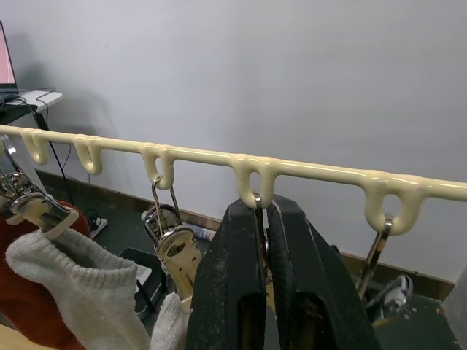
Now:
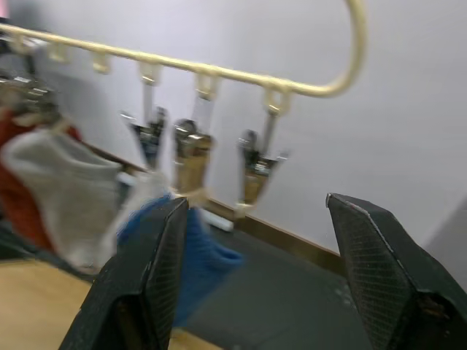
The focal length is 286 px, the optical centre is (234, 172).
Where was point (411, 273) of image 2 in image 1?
on the gripper
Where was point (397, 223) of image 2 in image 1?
on the gripper
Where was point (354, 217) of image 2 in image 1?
on the gripper
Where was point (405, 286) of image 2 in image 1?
on the gripper
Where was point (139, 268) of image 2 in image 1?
on the gripper
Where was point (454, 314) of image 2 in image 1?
on the gripper
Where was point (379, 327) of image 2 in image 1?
on the gripper
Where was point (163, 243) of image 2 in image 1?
on the gripper
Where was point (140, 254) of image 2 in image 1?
on the gripper
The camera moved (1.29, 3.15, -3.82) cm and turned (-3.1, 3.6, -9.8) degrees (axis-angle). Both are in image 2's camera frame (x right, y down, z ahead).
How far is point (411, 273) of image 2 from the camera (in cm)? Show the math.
Same point in image 1: it moves with the camera, so can't triangulate
Depth by eye ≈ 6.1 cm
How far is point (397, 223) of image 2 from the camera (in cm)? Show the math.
Same point in image 1: it moves with the camera, so can't triangulate
Depth by eye ≈ 7.5 cm
